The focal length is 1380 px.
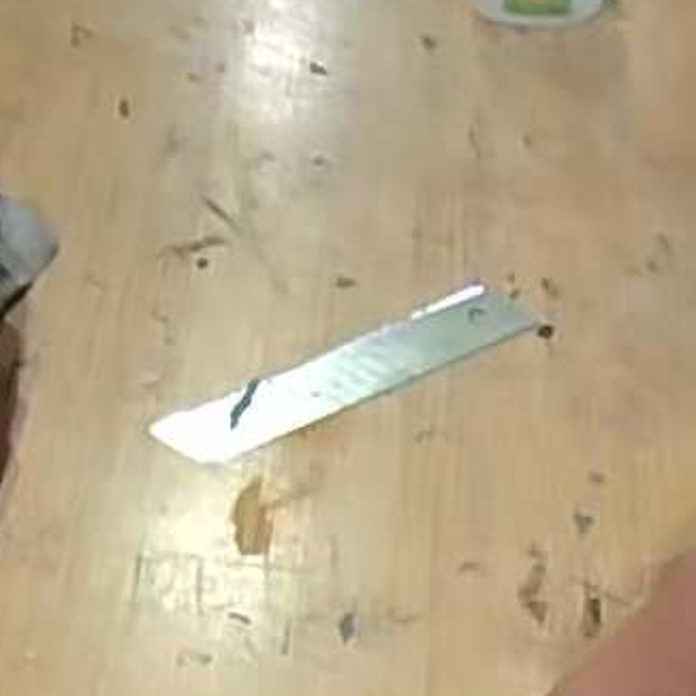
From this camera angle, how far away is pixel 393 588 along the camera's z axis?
0.330 m

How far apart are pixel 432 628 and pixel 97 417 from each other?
0.106m

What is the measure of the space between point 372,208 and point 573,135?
6.5 cm

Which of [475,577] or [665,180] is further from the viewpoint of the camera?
[665,180]

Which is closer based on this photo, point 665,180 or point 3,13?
point 665,180

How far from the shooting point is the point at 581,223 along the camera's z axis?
0.390 metres

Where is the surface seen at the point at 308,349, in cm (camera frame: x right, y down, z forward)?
(-1.1, 0.0, 37.1)

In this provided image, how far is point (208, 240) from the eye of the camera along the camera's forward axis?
1.294ft

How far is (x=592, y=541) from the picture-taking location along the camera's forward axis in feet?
1.099

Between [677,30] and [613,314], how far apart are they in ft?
0.360

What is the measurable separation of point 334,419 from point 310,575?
4.5 centimetres

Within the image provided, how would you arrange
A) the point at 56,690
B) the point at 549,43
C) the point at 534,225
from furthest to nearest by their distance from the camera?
the point at 549,43 → the point at 534,225 → the point at 56,690

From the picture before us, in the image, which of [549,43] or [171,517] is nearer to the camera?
[171,517]

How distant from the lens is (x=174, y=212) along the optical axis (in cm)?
40.2

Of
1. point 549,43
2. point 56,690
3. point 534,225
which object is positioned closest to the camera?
point 56,690

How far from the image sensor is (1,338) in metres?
0.379

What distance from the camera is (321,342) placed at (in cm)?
37.2

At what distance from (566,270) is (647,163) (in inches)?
1.80

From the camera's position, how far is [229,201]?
40.1 centimetres

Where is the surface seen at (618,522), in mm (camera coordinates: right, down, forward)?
(66, 43, 337)

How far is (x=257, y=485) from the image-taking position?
34.8cm

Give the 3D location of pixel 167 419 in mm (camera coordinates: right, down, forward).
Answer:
(-47, 19, 359)

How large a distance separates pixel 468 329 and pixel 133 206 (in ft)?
0.355
